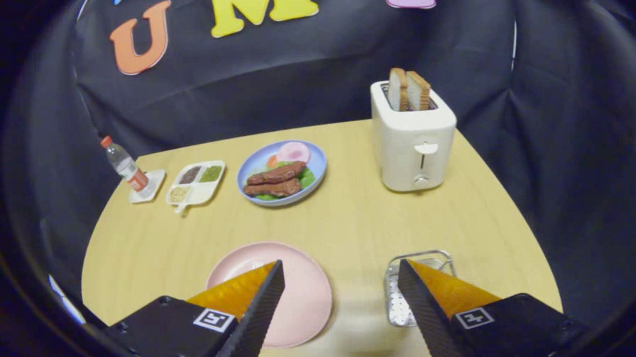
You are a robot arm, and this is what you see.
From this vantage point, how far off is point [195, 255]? about 15 in
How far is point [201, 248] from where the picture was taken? about 15 in
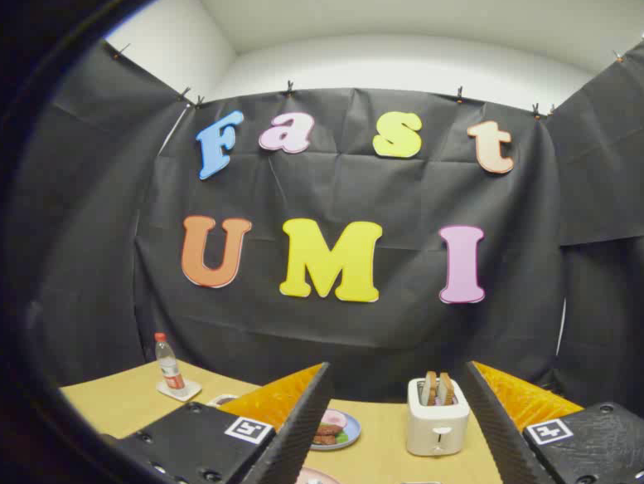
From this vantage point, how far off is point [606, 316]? about 16 in
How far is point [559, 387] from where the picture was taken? about 20 in
